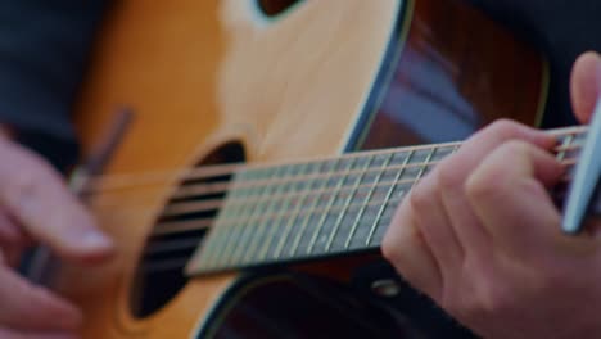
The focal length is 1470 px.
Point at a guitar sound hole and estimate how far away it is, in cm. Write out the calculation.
Location: (180, 234)
Edges: (135, 316), (230, 143)
Apparent size = √((230 - 135)² + (316 - 143)²) = 197 px
Actual size ≈ 9.8 cm
Depth = focal length · actual size / apparent size = 1470 · 9.8 / 197 = 73.1 cm
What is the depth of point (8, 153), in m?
0.783
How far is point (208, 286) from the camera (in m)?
0.662
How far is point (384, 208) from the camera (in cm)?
55.0
